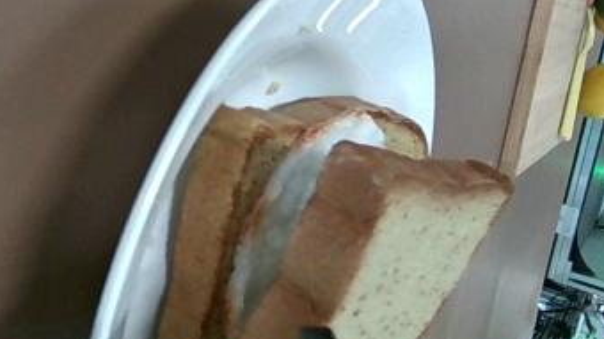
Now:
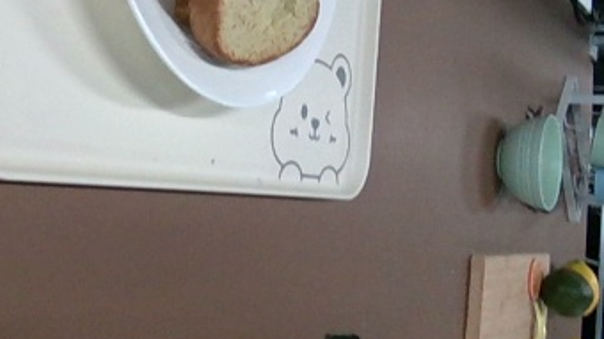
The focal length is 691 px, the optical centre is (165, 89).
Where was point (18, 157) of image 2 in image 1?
out of view
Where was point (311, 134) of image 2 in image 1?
out of view
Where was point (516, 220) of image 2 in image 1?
out of view
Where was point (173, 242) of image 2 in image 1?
out of view
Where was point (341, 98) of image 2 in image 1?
out of view
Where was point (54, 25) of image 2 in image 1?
out of view
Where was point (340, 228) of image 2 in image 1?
out of view
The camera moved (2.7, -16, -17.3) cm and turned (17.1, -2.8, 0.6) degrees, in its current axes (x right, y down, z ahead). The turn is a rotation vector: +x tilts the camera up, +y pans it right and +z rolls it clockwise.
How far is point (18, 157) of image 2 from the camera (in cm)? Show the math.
Same point in image 1: out of view, so can't triangulate
Depth ≈ 29.9 cm
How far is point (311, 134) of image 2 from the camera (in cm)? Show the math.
Same point in image 1: out of view, so can't triangulate
Depth ≈ 49.1 cm
